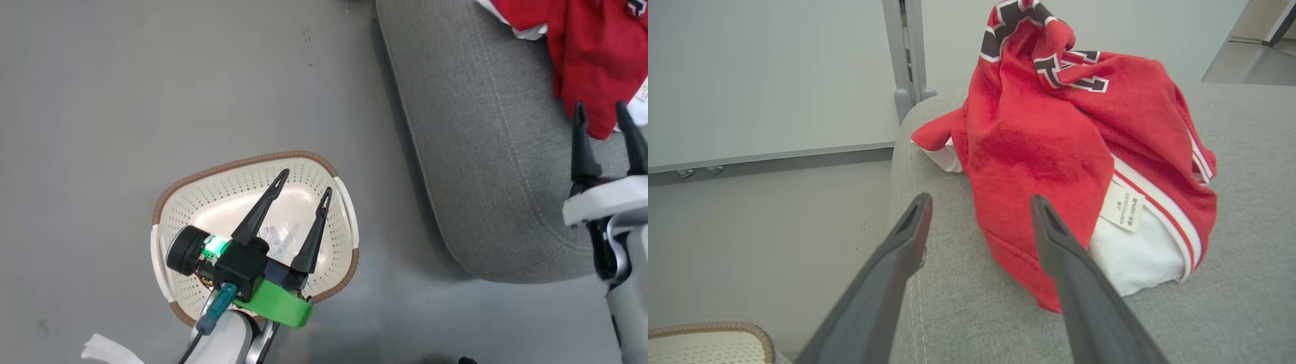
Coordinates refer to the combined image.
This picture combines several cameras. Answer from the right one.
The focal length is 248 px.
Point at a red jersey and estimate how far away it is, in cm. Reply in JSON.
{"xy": [1043, 152], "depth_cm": 13.9}
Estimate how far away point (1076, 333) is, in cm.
6.3
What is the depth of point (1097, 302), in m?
0.06
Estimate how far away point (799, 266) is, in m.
0.53
